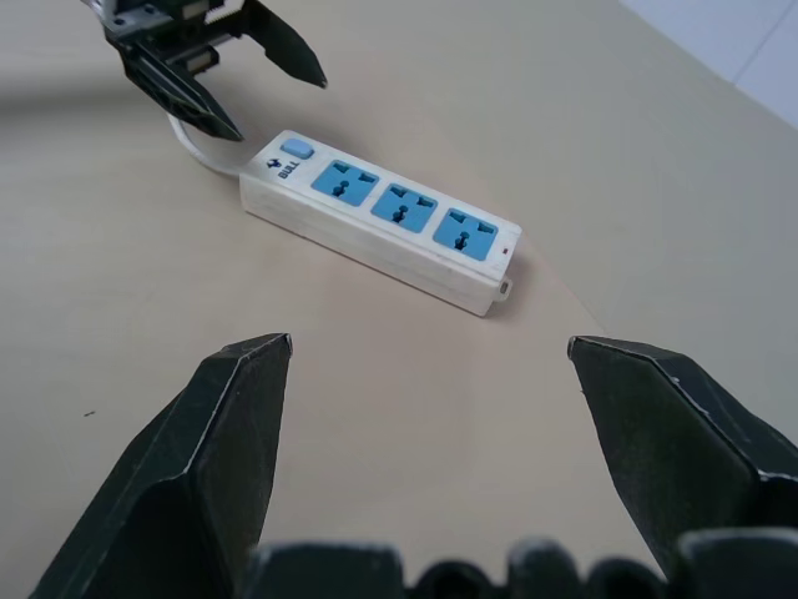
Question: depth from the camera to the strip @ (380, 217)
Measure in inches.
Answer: Estimated at 12.3 in.

